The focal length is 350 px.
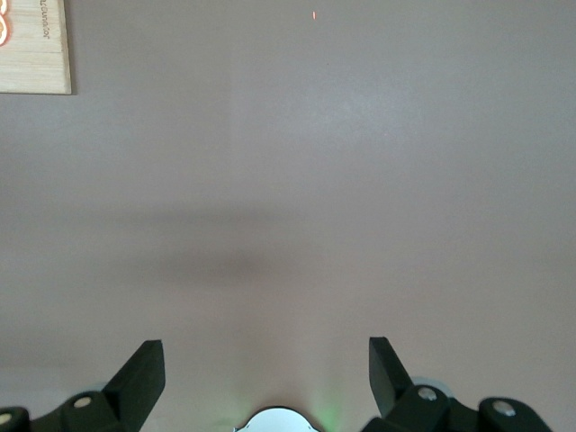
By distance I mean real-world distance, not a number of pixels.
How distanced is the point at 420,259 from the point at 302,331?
26.2 cm

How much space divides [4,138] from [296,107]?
1.702 ft

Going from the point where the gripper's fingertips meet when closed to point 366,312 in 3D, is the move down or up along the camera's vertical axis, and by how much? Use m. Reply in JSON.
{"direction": "down", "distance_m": 0.123}

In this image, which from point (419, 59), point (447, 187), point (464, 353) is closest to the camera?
point (419, 59)

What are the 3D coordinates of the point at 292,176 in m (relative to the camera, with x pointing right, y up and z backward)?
(0.005, 0.072, -0.620)

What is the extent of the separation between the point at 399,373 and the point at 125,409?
0.305ft

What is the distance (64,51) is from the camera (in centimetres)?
57.4

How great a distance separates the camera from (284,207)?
630 mm

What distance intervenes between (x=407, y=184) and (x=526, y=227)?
0.775 ft

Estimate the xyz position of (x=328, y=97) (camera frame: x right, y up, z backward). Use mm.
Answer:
(66, 205, -594)

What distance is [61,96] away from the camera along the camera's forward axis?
0.60 m

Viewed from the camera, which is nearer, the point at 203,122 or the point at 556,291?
the point at 203,122

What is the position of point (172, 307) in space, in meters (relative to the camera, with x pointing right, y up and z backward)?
(-0.227, -0.173, -0.669)

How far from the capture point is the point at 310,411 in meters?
0.71

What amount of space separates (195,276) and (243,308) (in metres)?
0.11

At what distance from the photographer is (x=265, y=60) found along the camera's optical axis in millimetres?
584

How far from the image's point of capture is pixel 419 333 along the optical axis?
67.3 cm

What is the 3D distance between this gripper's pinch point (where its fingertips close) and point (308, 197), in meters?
0.47

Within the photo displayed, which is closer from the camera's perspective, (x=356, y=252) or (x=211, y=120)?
(x=211, y=120)

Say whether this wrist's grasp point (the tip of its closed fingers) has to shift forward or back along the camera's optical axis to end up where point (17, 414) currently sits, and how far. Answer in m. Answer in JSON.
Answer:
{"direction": "back", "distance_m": 0.066}

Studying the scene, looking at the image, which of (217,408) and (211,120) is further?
(217,408)

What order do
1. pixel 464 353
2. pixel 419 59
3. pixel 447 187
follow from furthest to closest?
1. pixel 464 353
2. pixel 447 187
3. pixel 419 59

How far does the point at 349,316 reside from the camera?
668 mm

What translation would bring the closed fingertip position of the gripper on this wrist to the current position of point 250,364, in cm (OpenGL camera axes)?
(-6.8, -23.2, -52.6)

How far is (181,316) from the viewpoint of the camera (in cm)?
67.2

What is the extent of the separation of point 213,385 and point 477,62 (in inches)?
30.38

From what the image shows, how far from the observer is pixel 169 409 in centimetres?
71.1
